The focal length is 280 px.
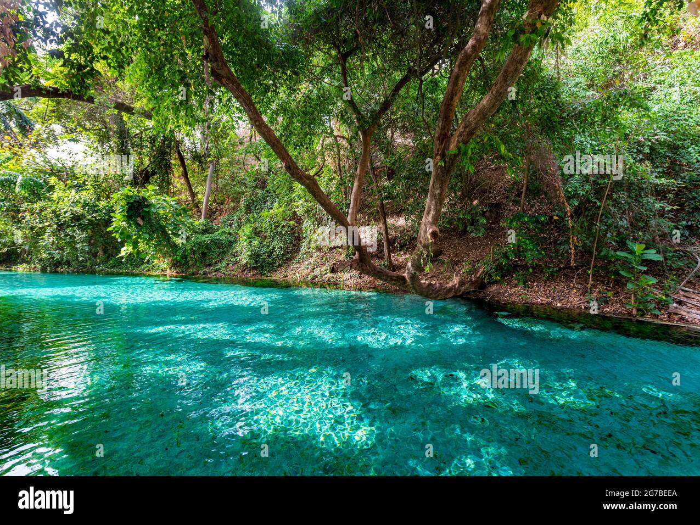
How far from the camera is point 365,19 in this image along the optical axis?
6.12m

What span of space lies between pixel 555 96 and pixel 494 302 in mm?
4833

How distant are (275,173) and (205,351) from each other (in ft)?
36.1

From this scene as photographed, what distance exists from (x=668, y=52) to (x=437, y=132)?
7.00 meters

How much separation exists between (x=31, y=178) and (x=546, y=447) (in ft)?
56.7

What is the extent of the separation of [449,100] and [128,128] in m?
18.1

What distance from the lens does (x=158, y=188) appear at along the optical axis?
16430mm

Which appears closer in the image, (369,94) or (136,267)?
(369,94)

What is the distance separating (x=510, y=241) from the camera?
25.2ft

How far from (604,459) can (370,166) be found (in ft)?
28.3

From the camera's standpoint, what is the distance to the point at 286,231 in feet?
43.7

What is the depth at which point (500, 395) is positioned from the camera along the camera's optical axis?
3.10m

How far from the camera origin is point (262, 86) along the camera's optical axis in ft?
19.4

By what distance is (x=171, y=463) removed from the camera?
205cm

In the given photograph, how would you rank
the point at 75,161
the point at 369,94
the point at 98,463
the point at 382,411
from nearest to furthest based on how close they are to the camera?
the point at 98,463 → the point at 382,411 → the point at 369,94 → the point at 75,161

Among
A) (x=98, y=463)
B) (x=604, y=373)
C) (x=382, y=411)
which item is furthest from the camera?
(x=604, y=373)

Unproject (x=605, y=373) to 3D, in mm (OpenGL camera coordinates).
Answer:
(3186, -1388, -3523)

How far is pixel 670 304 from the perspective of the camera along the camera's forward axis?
5.52 metres

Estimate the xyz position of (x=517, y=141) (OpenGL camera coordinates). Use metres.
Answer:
(4.06, 2.94, -6.85)

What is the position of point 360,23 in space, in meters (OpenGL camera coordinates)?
(0.23, 5.03, -5.90)

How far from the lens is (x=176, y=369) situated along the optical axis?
12.0 ft

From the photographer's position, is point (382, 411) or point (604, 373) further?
point (604, 373)
